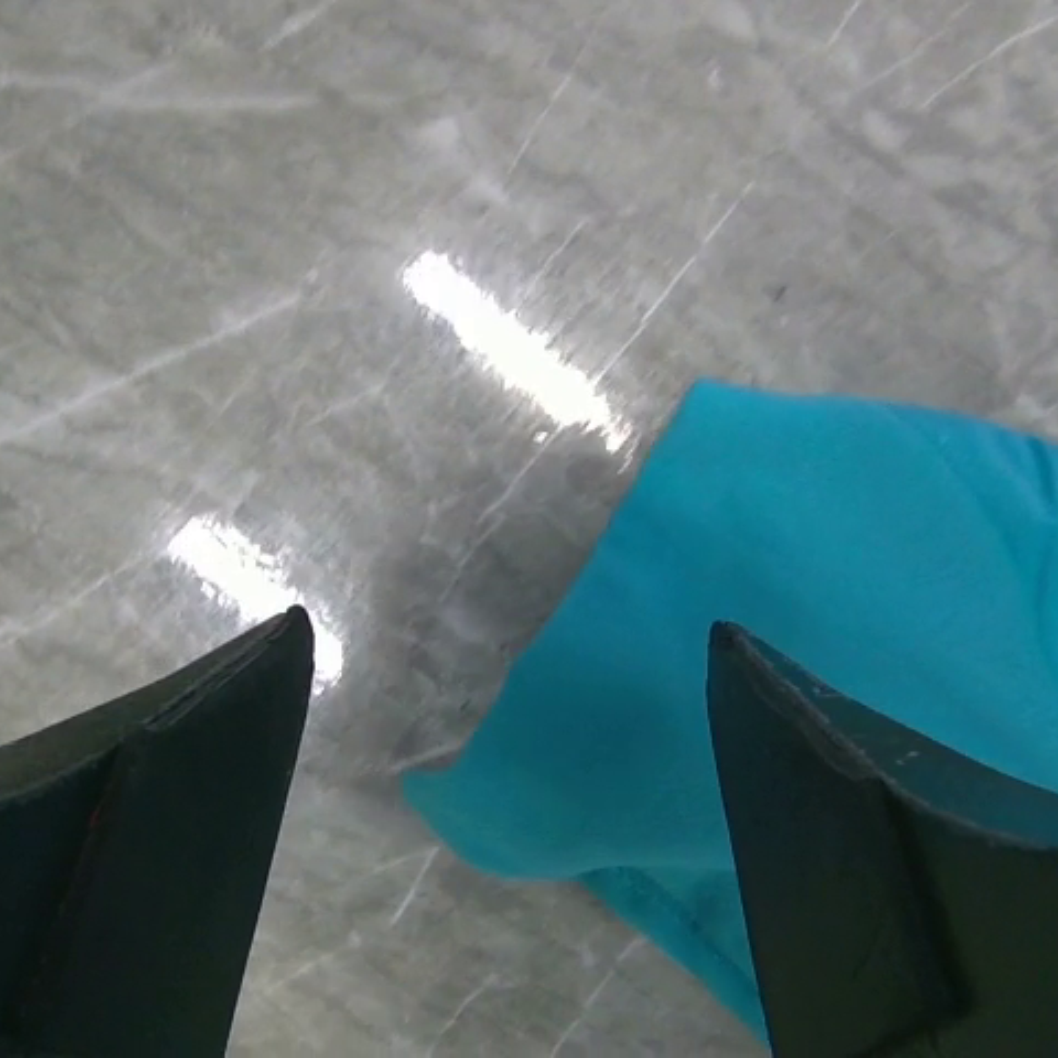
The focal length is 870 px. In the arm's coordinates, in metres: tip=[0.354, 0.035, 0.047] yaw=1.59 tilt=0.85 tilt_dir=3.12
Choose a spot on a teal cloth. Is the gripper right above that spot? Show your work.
Teal cloth: pixel (1032, 600)
Going straight down, the gripper lands at: (506, 613)
Gap right in the image ≈ 0.104 m
Gap up in the image ≈ 0.005 m
Image right, in the arm's axes = (cos(yaw), sin(yaw)) = (cos(1.59), sin(1.59)) = (-0.019, 1.000)
Image up, in the arm's axes = (-sin(yaw), cos(yaw)) = (-1.000, -0.019)
Move = gap right × image right + gap up × image up = 0.104 × (-0.019, 1.000) + 0.005 × (-1.000, -0.019) = (-0.007, 0.104) m
New position = tip + move = (0.354, 0.035) + (-0.007, 0.104) = (0.347, 0.139) m
Distance to move = √((-0.007)² + 0.104²) = 0.104 m
Lined up (within 0.02 m)? 0.104 ≥ 0.02, so no
